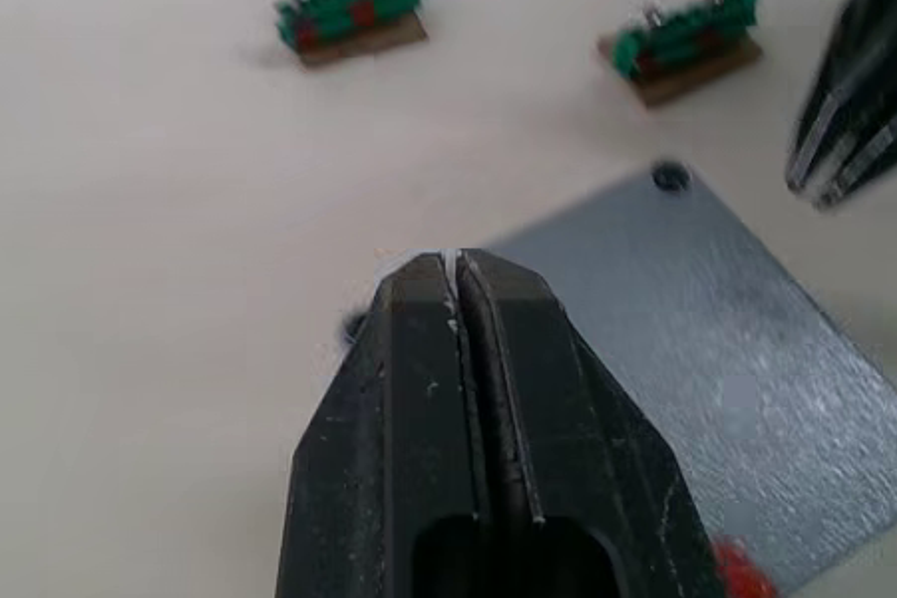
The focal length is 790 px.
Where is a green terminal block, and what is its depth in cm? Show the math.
Location: (699, 32)
Opposite edges: (612, 57), (756, 4)
Size in the image = √((756 - 612)² + (57 - 4)²) = 153 px
Real size ≈ 4.4 cm
Depth = focal length × real size / size in the image = 790 × 4.4 / 153 = 22.7 cm
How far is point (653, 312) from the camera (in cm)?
15.1
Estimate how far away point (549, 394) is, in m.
0.066
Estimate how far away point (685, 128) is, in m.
0.210
